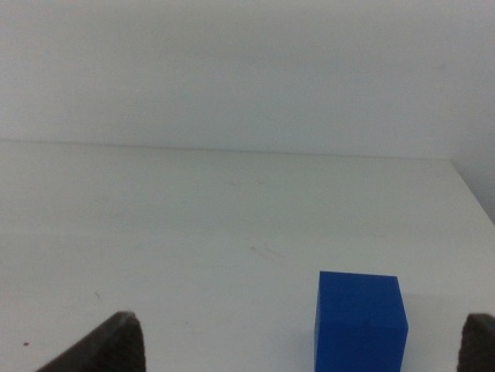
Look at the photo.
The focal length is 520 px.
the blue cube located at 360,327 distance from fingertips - 17.6cm
